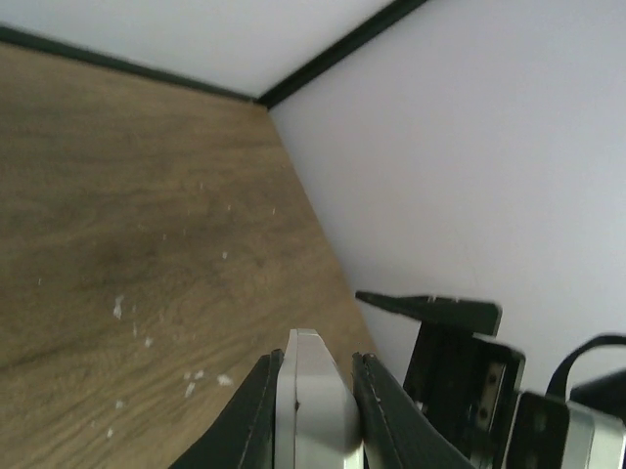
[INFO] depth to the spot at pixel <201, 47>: 0.597 m
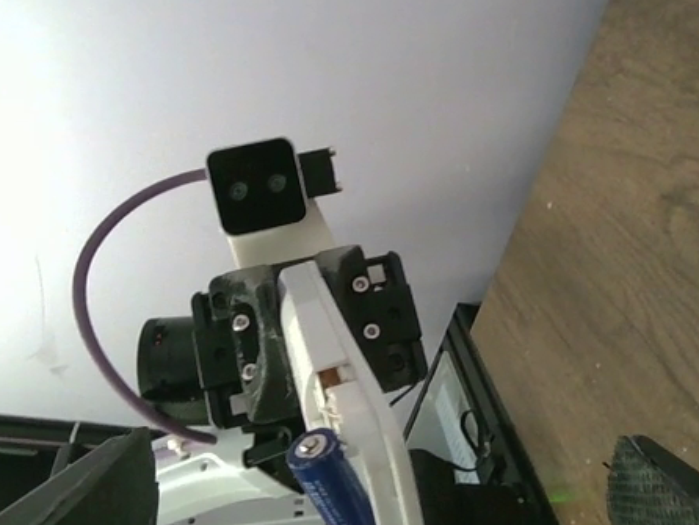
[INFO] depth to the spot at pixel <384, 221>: 0.755 m
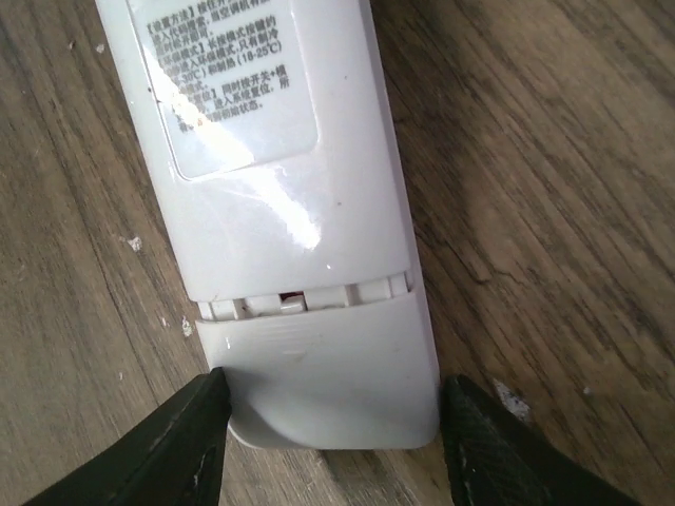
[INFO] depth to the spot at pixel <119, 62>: 0.082 m
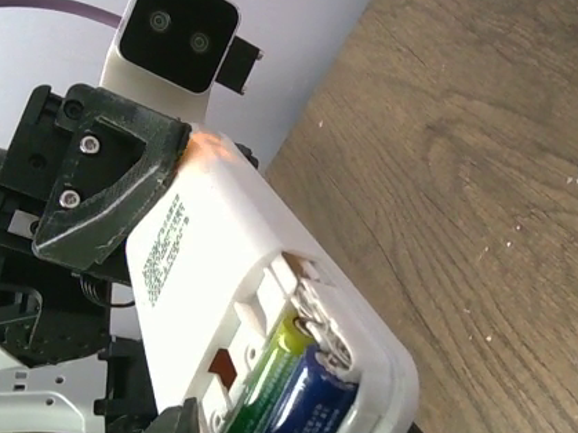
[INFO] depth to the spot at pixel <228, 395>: 0.097 m
